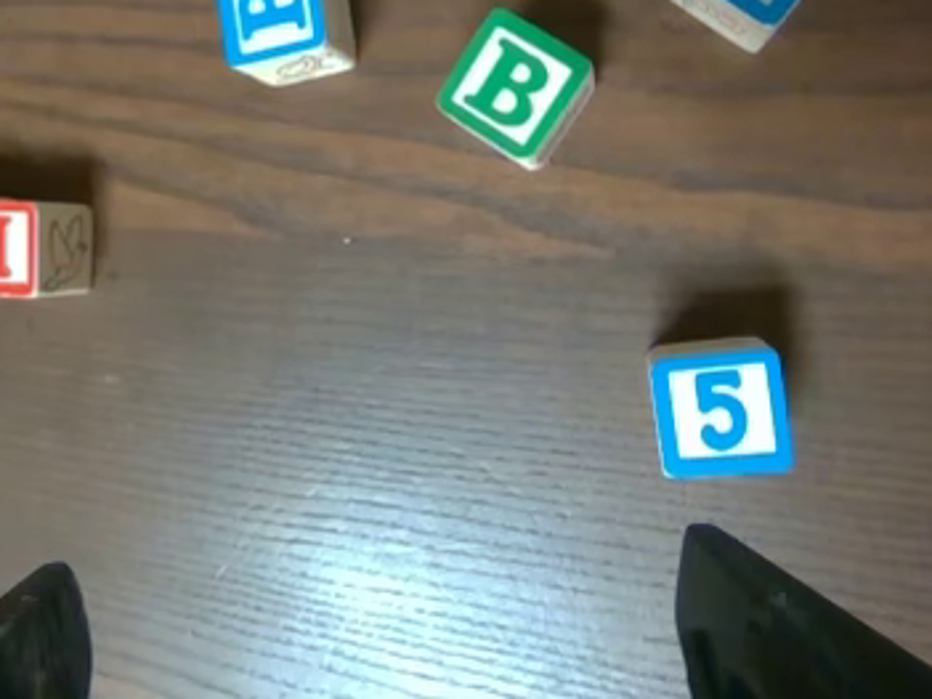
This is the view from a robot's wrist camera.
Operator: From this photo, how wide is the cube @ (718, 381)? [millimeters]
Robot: 30mm
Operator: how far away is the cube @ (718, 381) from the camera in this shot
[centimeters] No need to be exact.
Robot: 21cm
